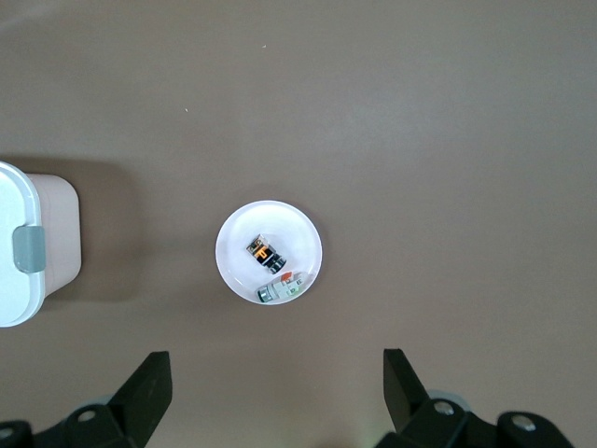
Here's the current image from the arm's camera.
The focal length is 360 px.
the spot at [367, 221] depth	629 millimeters
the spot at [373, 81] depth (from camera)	595 millimeters
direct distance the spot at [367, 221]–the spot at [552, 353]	419 millimeters
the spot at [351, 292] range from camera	648 millimeters
